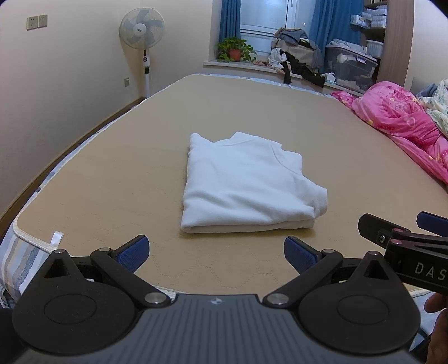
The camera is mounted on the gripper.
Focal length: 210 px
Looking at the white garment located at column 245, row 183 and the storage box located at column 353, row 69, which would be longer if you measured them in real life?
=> storage box
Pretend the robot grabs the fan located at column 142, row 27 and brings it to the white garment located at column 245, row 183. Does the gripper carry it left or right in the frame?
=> right
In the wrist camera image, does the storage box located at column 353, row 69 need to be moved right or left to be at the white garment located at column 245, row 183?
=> left
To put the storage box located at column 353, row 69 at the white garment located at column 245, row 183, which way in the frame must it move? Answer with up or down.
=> down
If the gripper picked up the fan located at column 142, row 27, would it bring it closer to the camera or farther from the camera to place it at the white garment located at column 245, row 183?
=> closer
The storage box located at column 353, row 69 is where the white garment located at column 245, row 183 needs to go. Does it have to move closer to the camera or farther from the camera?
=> farther
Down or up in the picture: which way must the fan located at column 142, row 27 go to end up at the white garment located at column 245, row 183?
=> down
